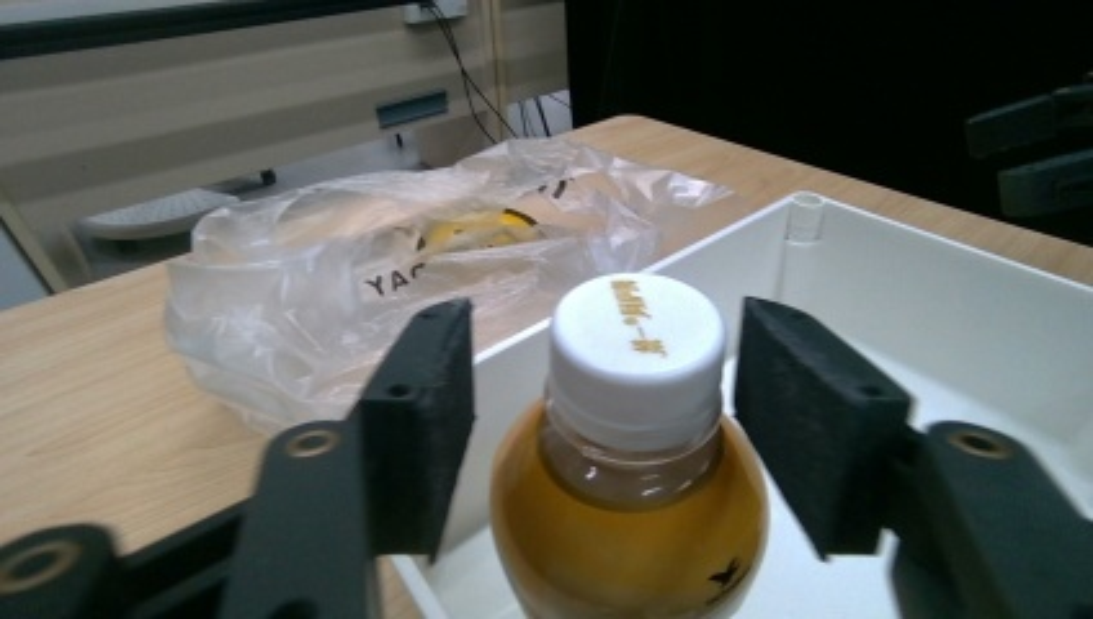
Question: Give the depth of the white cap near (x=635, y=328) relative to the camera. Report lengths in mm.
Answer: 78 mm

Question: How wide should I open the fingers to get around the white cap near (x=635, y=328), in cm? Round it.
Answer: 2 cm

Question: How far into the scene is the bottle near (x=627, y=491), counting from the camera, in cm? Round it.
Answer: 8 cm

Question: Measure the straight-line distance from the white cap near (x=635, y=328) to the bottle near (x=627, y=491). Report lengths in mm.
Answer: 24 mm

